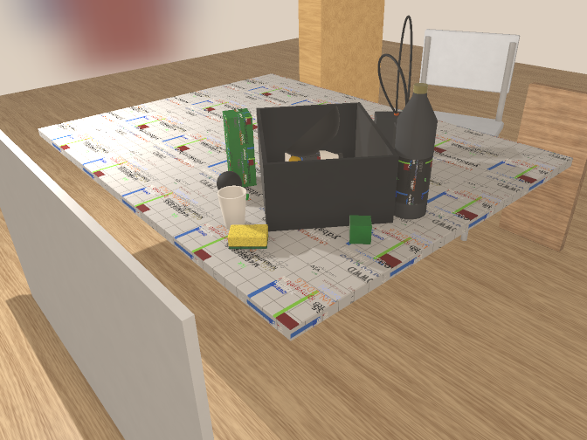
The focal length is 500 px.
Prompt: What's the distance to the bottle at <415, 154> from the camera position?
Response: About 3.7 ft

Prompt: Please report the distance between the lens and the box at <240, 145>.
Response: About 4.3 ft

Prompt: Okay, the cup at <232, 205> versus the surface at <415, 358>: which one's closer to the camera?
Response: The cup at <232, 205>

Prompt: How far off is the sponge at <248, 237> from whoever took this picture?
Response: About 3.6 ft

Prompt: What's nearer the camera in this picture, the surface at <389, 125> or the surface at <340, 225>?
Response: The surface at <340, 225>

